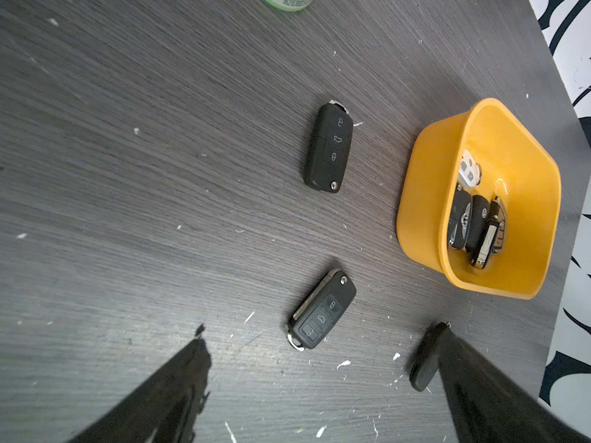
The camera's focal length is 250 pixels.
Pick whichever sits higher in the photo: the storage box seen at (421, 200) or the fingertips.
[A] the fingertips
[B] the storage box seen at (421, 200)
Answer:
B
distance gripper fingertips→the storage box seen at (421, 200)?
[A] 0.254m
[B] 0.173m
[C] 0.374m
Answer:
B
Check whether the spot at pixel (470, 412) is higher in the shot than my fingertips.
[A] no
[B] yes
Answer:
A
